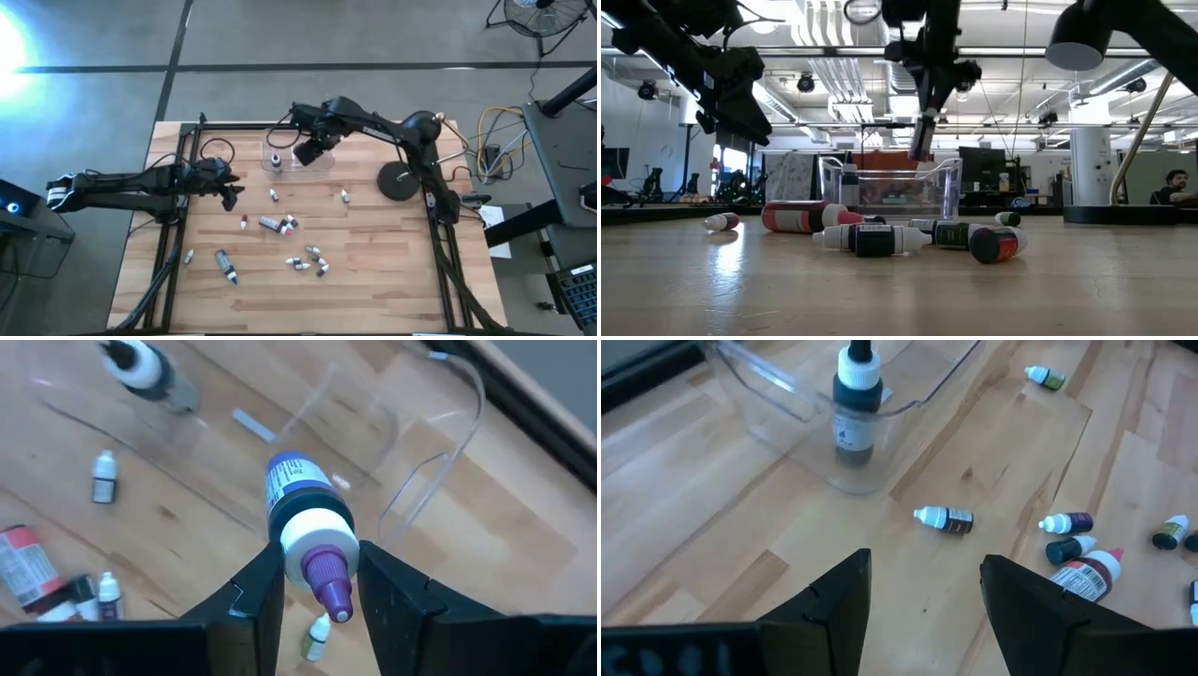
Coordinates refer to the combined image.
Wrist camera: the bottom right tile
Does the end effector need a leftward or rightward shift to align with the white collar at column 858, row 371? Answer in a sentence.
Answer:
From the hand's current position, the white collar at column 858, row 371 is to the left.
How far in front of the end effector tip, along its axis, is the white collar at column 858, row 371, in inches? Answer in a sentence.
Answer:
For the fingertips to be even with the white collar at column 858, row 371, the arm must advance 4.4 in.
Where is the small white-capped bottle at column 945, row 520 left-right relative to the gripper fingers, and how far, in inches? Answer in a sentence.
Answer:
I need to move sideways to line up with the small white-capped bottle at column 945, row 520, and the move is 1.0 in to the right.
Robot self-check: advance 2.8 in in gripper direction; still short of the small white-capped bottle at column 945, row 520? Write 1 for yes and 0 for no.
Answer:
1
